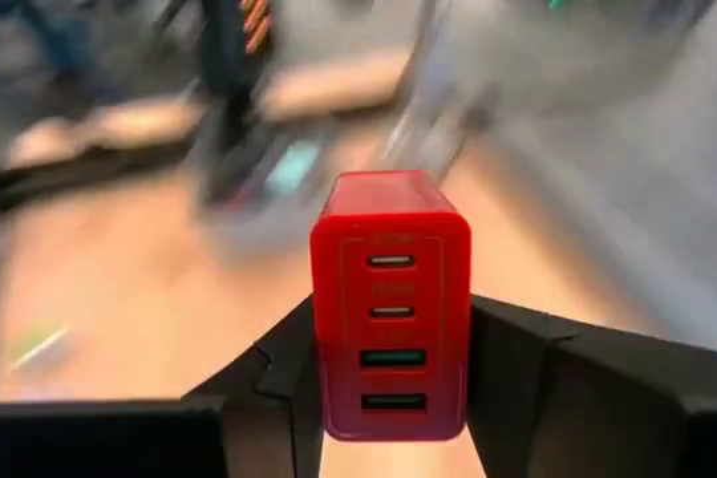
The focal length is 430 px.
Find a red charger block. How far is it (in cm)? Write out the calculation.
Position in the image: (391, 239)
Endpoints: (315, 306), (469, 306)
Size in pixels = 469 − 315 = 154 px
True size ≈ 2.8 cm
Depth = focal length × true size / size in pixels = 430 × 2.8 / 154 = 7.8 cm
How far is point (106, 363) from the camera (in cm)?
48.2
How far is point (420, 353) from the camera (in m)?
0.080
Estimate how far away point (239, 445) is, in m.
0.042
